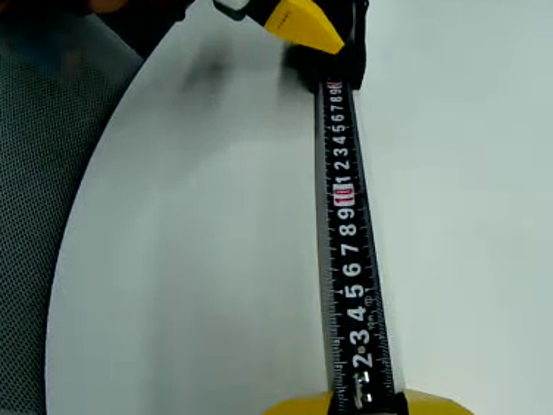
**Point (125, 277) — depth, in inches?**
6.9 inches.

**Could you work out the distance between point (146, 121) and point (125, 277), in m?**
0.144 meters.

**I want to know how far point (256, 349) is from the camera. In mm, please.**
136 millimeters.

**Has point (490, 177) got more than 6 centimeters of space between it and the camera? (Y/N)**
Y.

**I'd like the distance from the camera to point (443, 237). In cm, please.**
14.2 centimeters.

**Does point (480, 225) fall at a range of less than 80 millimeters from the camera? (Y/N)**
N.

